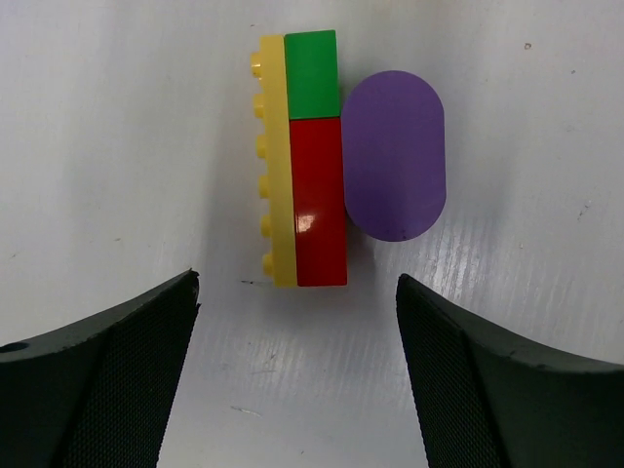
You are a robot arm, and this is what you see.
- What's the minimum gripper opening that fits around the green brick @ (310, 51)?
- around 19 mm
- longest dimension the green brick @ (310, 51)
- around 31 mm
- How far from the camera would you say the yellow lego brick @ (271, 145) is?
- around 146 mm
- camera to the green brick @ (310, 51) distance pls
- around 141 mm
